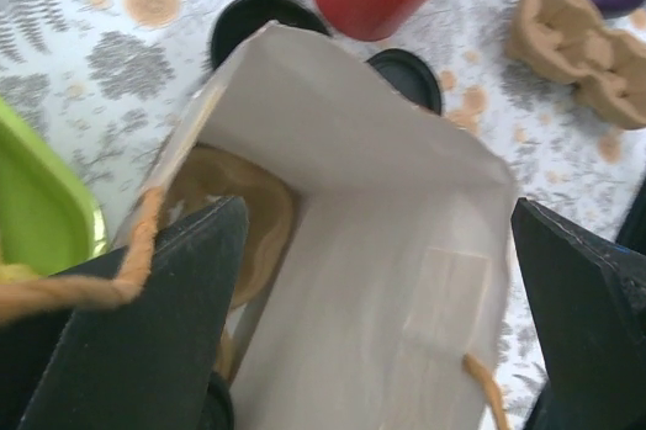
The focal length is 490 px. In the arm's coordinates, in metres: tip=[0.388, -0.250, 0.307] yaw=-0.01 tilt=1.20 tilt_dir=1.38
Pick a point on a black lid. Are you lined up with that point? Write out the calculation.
Black lid: at (400, 67)
Going straight down, the gripper lands at: (236, 258)
Gap right in the image ≈ 0.126 m
Gap up in the image ≈ 0.177 m
Image right, in the arm's axes = (cos(yaw), sin(yaw)) = (cos(-0.01), sin(-0.01)) = (1.000, -0.010)
Image up, in the arm's axes = (-sin(yaw), cos(yaw)) = (0.010, 1.000)
Move = gap right · image right + gap up · image up = 0.126 · (1.000, -0.010) + 0.177 · (0.010, 1.000) = (0.128, 0.176) m
New position = tip + move = (0.388, -0.250) + (0.128, 0.176) = (0.516, -0.074) m
Distance to move = √(0.128² + 0.176²) = 0.218 m
Lined up (within 0.02 m)? 0.218 ≥ 0.02, so no
